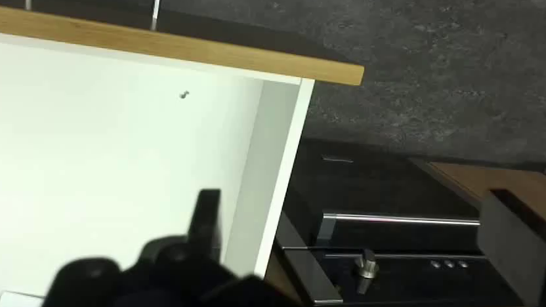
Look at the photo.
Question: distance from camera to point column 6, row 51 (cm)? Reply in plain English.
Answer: That's 44.1 centimetres.

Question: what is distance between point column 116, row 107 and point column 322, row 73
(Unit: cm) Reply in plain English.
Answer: About 22.3 centimetres apart.

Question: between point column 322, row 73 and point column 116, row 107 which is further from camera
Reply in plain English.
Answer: It's point column 116, row 107.

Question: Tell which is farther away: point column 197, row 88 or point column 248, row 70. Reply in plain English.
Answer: That would be point column 197, row 88.

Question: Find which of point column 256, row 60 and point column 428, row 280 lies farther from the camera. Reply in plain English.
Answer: Point column 428, row 280 is further away.

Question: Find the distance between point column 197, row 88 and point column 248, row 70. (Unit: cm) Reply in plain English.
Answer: The distance is about 13.9 centimetres.

